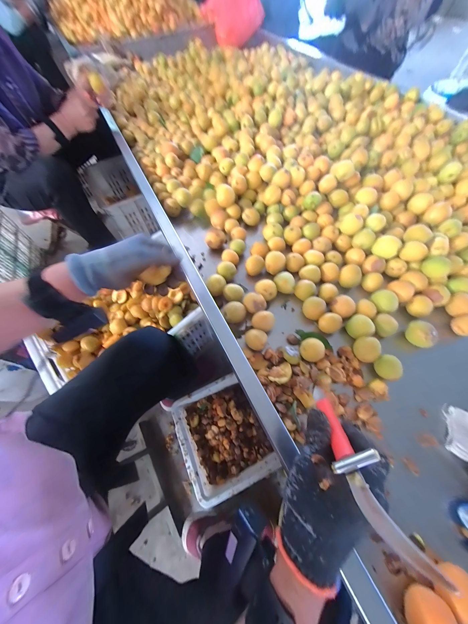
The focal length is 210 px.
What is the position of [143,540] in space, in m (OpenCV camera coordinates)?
(-0.256, 0.644, 0.593)

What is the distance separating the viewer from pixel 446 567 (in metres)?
0.255

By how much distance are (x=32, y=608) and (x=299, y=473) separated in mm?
248

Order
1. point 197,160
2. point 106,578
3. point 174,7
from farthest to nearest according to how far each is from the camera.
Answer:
point 174,7, point 197,160, point 106,578

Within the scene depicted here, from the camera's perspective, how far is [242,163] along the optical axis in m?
0.590

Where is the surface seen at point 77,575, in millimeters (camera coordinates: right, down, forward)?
(-156, 261, 209)

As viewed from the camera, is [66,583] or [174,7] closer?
[66,583]

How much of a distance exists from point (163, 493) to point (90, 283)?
25.63 inches

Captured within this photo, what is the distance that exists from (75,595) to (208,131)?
1068 millimetres

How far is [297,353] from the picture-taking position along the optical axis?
1.222 feet

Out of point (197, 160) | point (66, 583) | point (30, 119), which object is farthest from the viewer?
point (30, 119)

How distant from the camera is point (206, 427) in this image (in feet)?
2.164

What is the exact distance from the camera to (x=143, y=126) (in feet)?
2.579

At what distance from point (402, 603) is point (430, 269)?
50.8cm

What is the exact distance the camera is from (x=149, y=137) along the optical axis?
29.91 inches

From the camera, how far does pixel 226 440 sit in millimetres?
642

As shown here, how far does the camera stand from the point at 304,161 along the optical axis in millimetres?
577

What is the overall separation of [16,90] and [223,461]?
4.832 feet

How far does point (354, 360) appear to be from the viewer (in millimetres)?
374

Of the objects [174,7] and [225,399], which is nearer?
[225,399]

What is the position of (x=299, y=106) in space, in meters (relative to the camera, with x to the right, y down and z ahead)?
(0.235, -0.741, 0.760)

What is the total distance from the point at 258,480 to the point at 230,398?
0.751 ft

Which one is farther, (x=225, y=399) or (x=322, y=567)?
(x=225, y=399)
